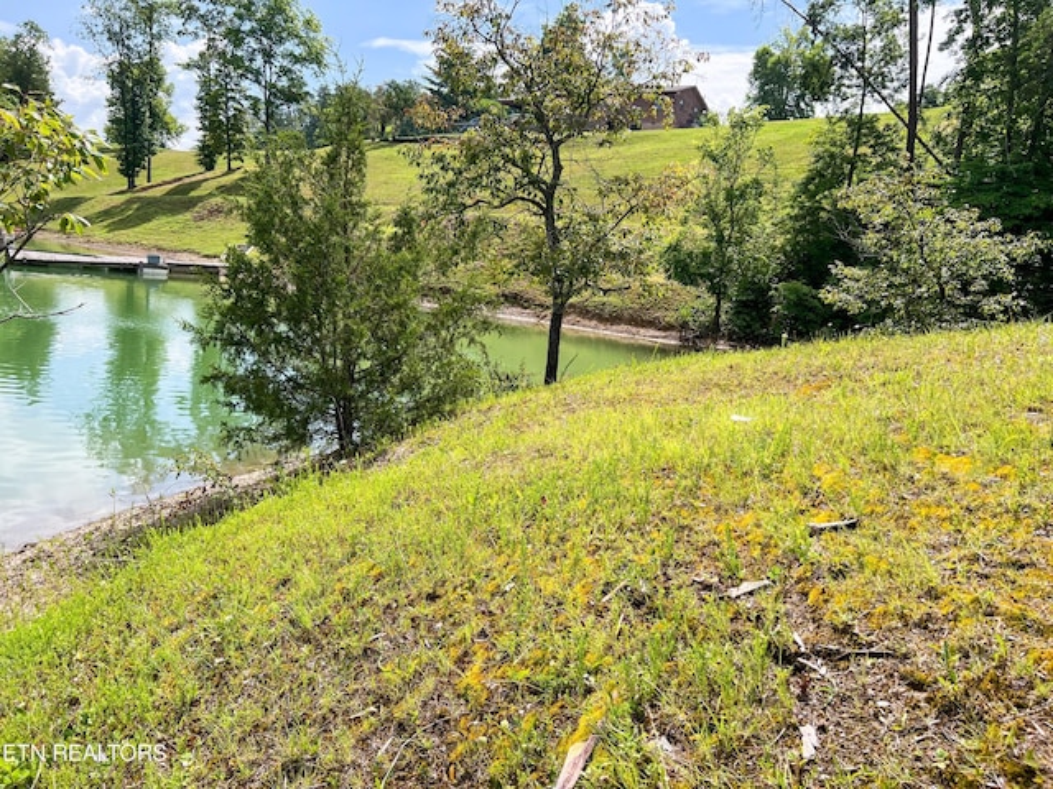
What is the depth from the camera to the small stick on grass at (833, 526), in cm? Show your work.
Edges: (808, 529), (859, 522)
Physical size parallel to the image plane ≈ 26.8 cm
Size in pixels = √((859 - 808)² + (529 - 522)²) = 51 px
Focal length ≈ 650 px
Distance = focal length · physical size / size in pixels = 650 · 26.8 / 51 = 341.6 cm
